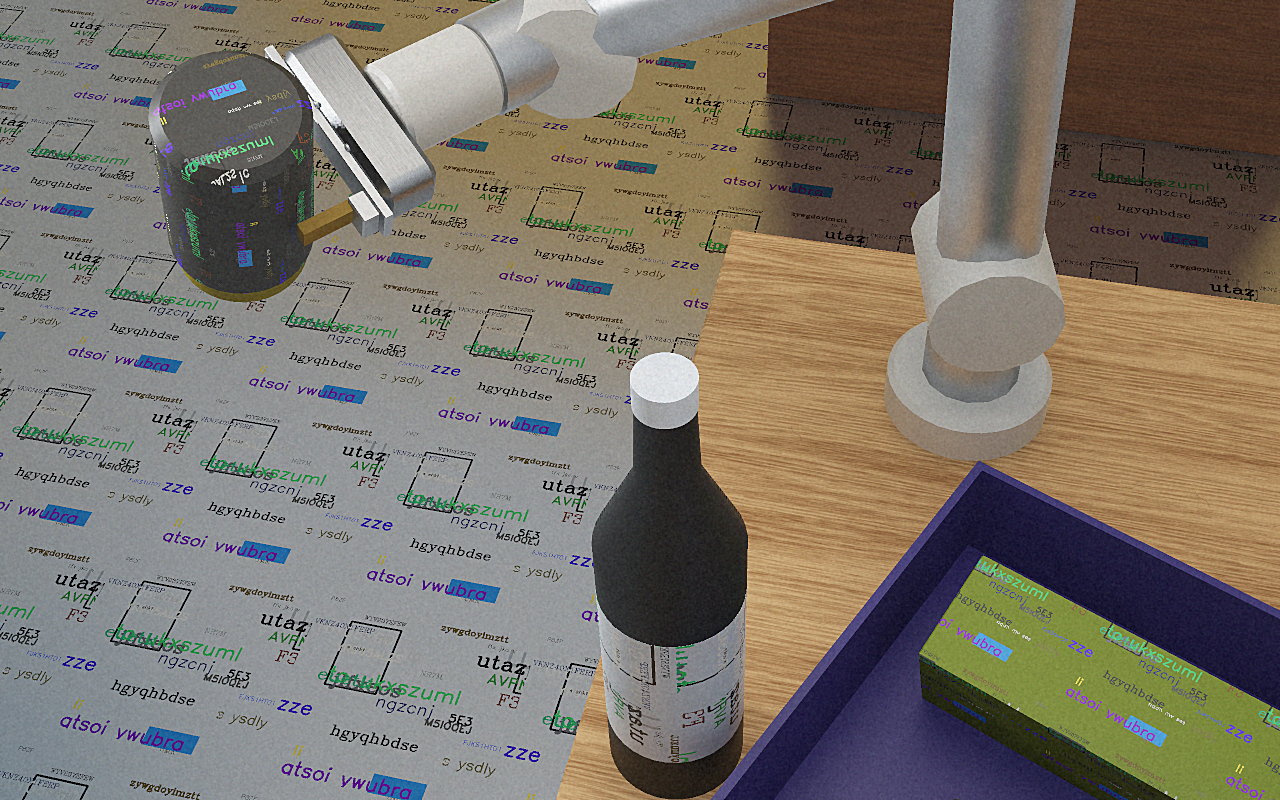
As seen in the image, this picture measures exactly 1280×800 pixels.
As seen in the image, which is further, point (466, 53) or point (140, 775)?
point (140, 775)

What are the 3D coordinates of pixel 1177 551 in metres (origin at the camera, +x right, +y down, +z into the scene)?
(0.332, 0.094, 1.002)

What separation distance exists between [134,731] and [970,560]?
4.047 ft

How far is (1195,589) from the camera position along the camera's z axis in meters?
0.904

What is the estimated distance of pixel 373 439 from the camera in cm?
219.4

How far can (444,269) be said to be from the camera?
7.932 feet

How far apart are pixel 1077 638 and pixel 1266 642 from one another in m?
0.114

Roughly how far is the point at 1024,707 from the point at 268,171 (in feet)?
1.608

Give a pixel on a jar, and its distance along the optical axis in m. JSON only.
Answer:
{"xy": [234, 172], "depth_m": 0.856}

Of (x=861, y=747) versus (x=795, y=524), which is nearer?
(x=861, y=747)

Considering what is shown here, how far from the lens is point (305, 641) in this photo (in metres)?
1.975

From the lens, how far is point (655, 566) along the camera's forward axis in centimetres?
75.5

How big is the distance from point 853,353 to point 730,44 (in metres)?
1.748

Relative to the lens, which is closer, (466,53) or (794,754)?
(794,754)

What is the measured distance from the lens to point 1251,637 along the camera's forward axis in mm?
900

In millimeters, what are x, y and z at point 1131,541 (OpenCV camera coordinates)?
(277, 80, 916)

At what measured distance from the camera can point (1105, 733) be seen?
33.08 inches

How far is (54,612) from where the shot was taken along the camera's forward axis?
201.7 centimetres
